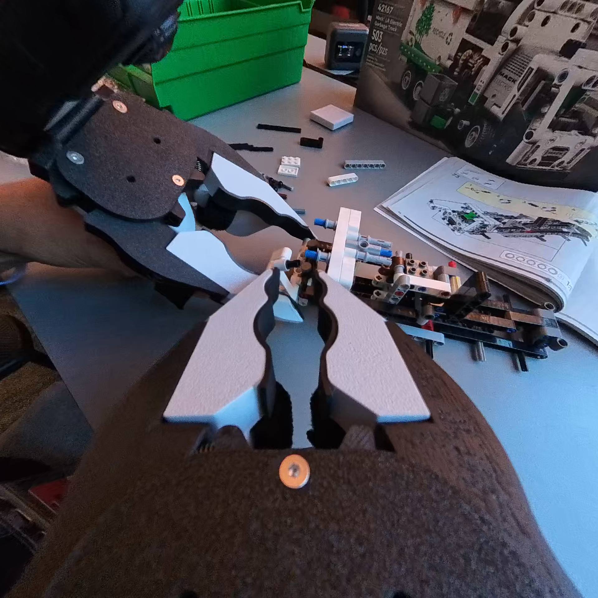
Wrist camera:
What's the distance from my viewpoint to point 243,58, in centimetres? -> about 36.3cm
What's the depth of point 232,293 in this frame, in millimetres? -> about 149mm
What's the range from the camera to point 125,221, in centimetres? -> about 12.2cm
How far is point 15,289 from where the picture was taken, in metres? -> about 0.204m
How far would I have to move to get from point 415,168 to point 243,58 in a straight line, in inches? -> about 11.6in
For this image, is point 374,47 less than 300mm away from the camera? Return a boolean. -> false
